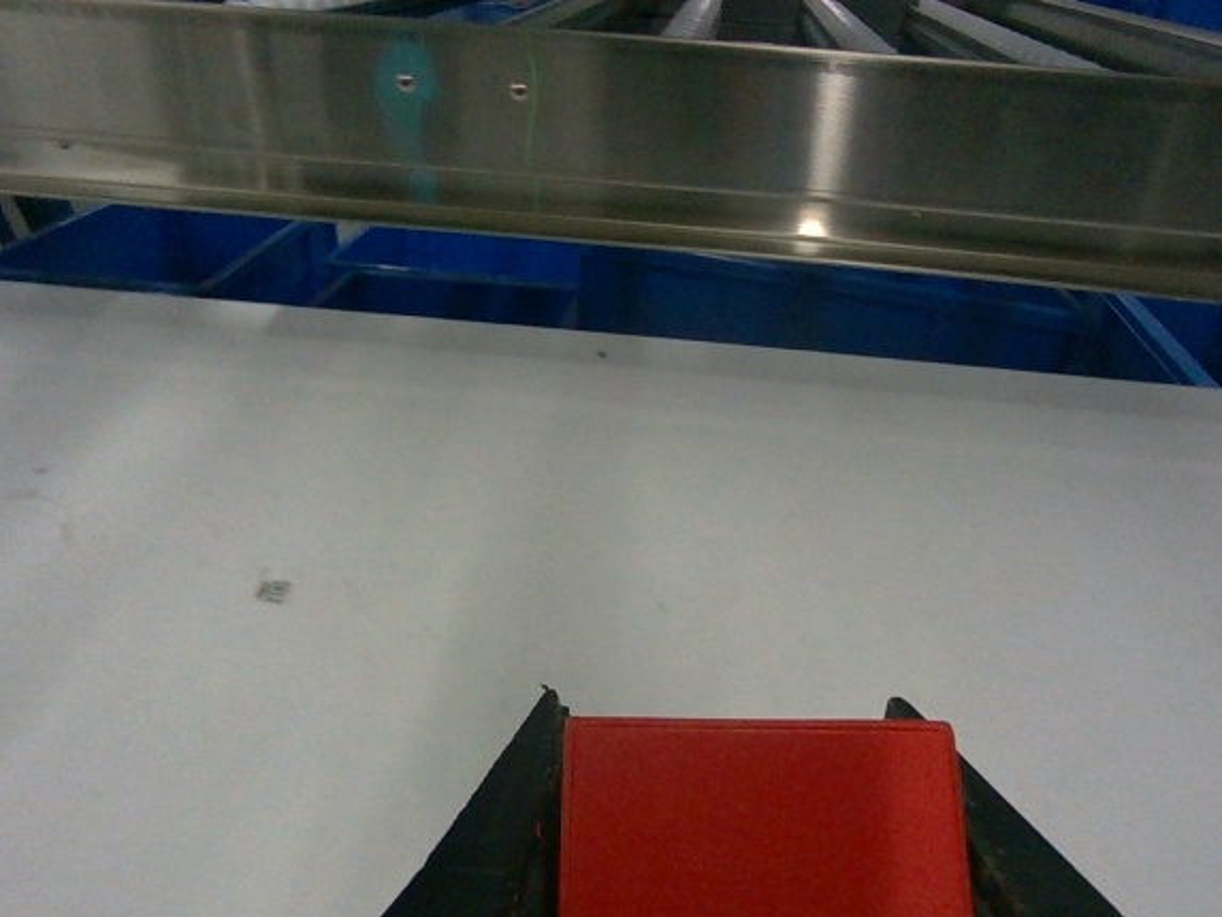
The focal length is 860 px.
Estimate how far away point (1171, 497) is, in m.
0.461
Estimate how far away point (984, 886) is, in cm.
7.1
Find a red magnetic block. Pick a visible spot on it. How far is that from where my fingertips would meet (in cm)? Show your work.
Where the fingertips would meet: pixel (723, 721), depth ≈ 10.1 cm
Red magnetic block: pixel (762, 869), depth ≈ 6.9 cm
Ahead = object depth - fingertip depth = 6.9 - 10.1 = -3.2 cm
Right of the fingertips ≈ 0.0 cm
Down from the fingertips ≈ 0.5 cm
Straight-line distance = √(ahead² + right² + down²) = √((-3.2)² + 0.0² + 0.5²) = 3.2 cm
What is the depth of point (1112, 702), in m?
0.361
